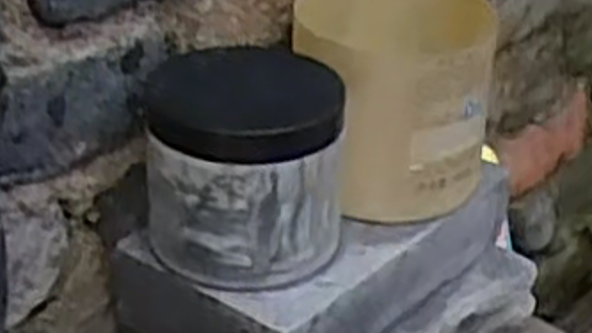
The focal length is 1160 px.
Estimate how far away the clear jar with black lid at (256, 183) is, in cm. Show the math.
Opposite edges: (243, 45), (243, 291)
Real size ~ 11.5 cm
Size in the image = 291 - 45 = 246 px
Depth = focal length * real size / size in the image = 1160 * 11.5 / 246 = 54.2 cm
